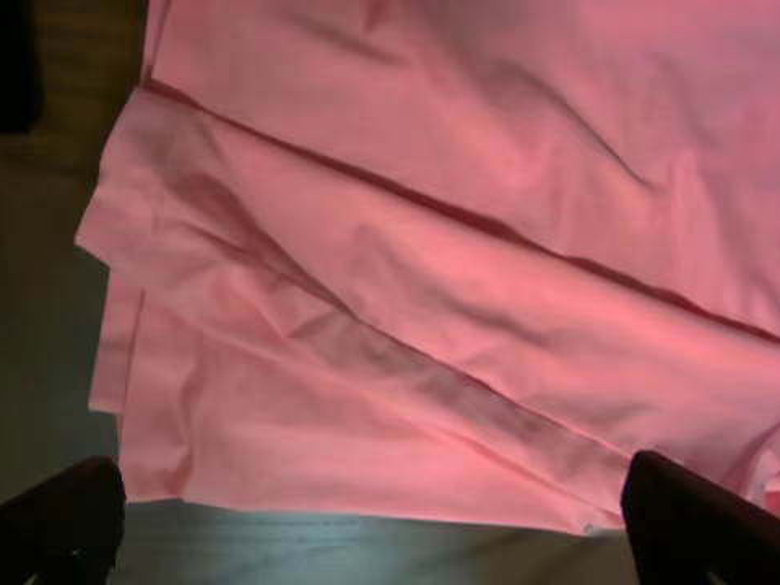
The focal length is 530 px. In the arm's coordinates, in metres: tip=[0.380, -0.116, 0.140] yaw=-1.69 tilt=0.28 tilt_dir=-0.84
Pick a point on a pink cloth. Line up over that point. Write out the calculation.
Pink cloth: at (480, 225)
Where the gripper would land: (302, 295)
Offset right in the picture: about 0.080 m
Offset up in the picture: about 0.028 m
Picture right, in the arm's axes = (cos(yaw), sin(yaw)) = (cos(-1.69), sin(-1.69)) = (-0.119, -0.993)
Picture up, in the arm's axes = (-sin(yaw), cos(yaw)) = (0.993, -0.119)
Move = offset right * picture right + offset up * picture up = 0.080 * (-0.119, -0.993) + 0.028 * (0.993, -0.119) = (0.018, -0.083) m
Target = tip + move = (0.380, -0.116) + (0.018, -0.083) = (0.398, -0.199) m
Length of the move = sqrt(0.018^2 + (-0.083)^2) = 0.085 m
Lined up before moving (within 0.02 m)? 0.085 >= 0.02, so no
